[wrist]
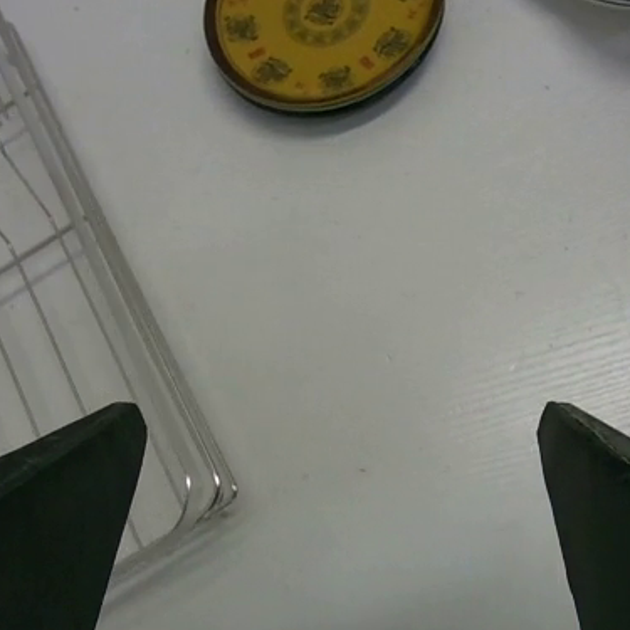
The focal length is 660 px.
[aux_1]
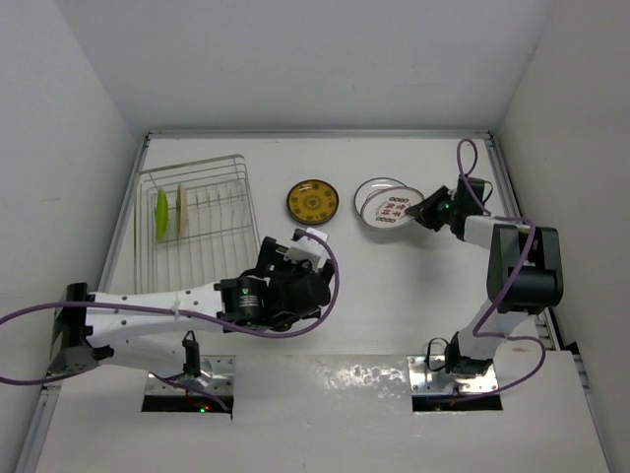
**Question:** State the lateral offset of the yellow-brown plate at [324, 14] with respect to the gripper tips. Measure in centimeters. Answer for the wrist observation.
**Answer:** 1.3 cm to the left

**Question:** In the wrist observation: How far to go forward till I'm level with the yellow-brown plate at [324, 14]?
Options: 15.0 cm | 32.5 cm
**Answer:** 32.5 cm

